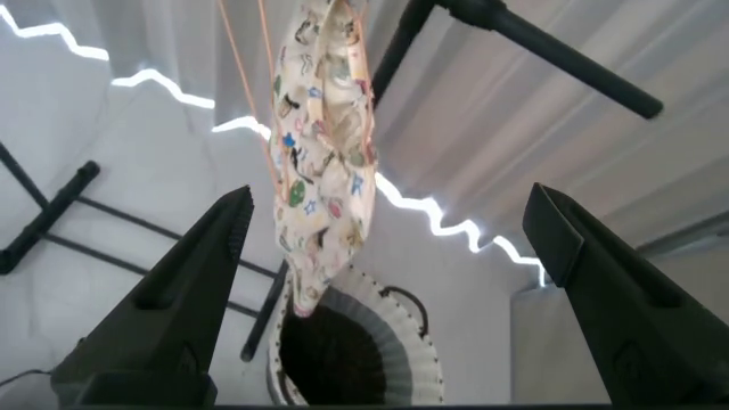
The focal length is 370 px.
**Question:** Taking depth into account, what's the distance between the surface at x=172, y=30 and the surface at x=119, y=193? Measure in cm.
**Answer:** 55.5

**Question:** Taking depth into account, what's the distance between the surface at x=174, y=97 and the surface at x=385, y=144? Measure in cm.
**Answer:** 83.7

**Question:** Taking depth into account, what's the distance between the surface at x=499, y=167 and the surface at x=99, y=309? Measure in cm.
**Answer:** 129.3

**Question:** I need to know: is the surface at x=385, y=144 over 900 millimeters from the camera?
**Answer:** Yes.

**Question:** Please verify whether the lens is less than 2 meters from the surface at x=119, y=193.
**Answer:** Yes.

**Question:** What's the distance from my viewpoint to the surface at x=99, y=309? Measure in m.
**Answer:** 1.054

